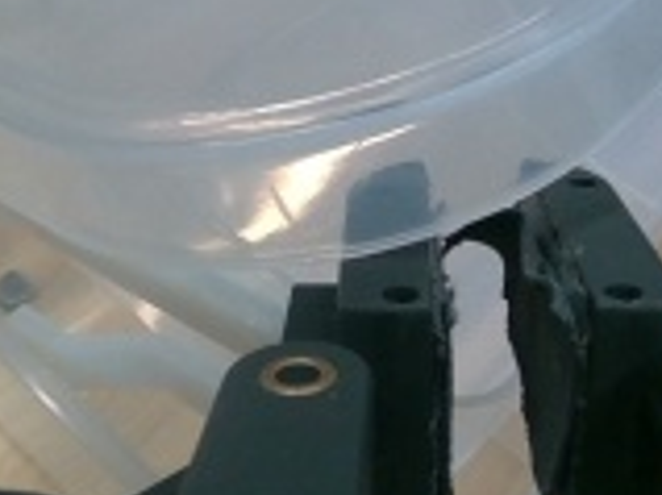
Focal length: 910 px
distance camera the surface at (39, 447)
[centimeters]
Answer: 24.5
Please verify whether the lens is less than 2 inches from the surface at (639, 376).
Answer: no
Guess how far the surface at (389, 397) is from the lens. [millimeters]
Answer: 82
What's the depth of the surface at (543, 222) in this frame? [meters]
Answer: 0.097
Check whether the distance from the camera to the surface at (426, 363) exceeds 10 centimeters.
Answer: no
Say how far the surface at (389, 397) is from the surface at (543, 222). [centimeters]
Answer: 2.8
